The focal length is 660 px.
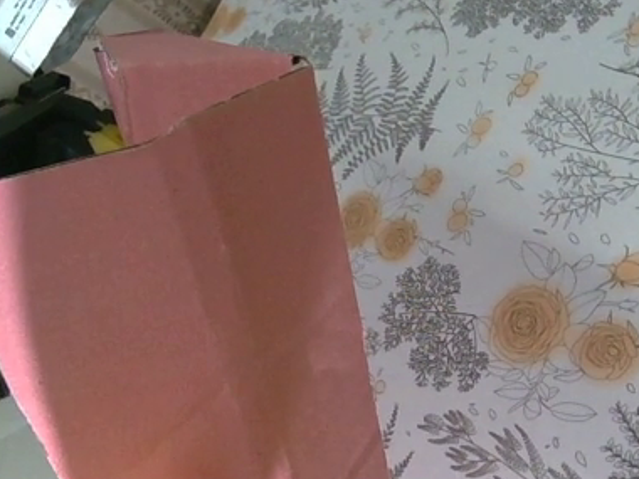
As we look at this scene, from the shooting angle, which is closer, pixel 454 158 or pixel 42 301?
pixel 42 301

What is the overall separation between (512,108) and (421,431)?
0.188m

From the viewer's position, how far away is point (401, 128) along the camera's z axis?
43.5cm

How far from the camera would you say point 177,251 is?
83 millimetres

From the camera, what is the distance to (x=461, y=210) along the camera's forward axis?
1.224 feet

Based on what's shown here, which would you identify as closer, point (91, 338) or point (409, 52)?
point (91, 338)

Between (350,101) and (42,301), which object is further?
(350,101)

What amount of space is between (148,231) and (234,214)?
0.011 metres

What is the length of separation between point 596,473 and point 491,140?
0.626 feet

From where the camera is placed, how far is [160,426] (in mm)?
90

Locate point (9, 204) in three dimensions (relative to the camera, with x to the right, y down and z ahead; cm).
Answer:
(-3.7, -0.4, 7.8)

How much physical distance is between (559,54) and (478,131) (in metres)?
0.060

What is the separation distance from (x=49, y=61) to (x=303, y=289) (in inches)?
7.83

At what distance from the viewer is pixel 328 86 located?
51.2 cm

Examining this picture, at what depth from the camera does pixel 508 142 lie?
0.369 m

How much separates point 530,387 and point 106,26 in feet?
2.022

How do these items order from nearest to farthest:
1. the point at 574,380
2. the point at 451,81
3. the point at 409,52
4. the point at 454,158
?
the point at 574,380 < the point at 454,158 < the point at 451,81 < the point at 409,52

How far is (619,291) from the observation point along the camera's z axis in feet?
0.958

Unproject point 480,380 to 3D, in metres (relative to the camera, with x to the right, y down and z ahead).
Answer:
(0.080, 0.070, 0.322)

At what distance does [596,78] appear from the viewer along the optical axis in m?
0.346

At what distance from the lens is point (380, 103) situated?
45.9 centimetres

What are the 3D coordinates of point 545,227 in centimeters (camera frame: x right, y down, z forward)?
(11.5, -0.6, 33.2)

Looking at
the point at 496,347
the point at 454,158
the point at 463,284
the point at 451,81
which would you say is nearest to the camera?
the point at 496,347
